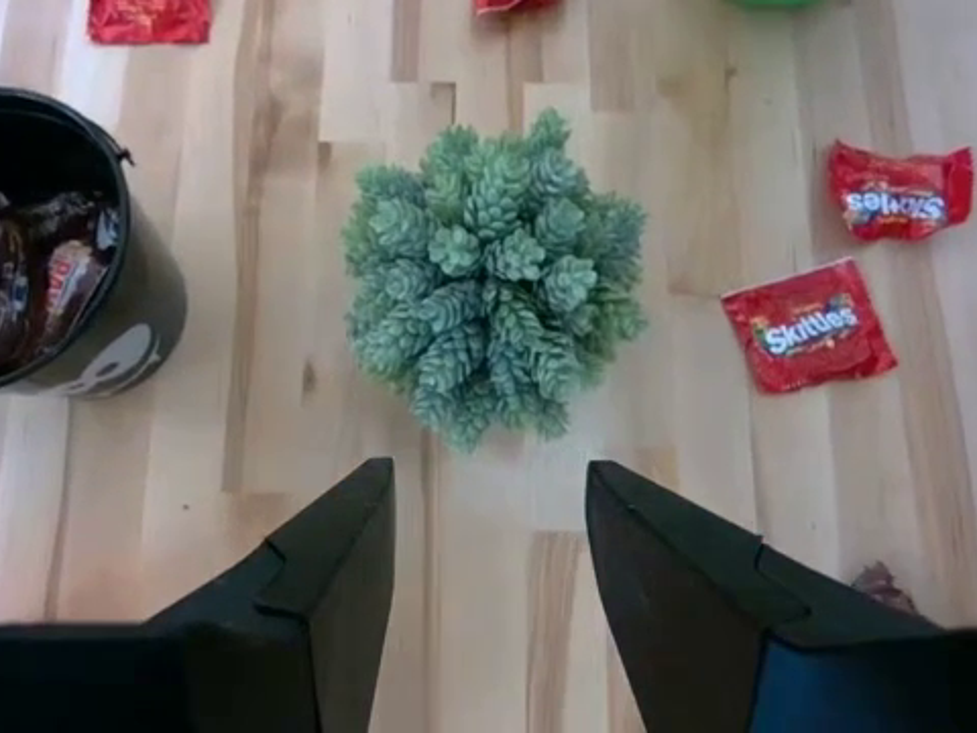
lateral move to align with the red candy seen at (809, 332) - 21.0 centimetres right
gripper advance to level with the red candy seen at (809, 332) - 27.5 centimetres
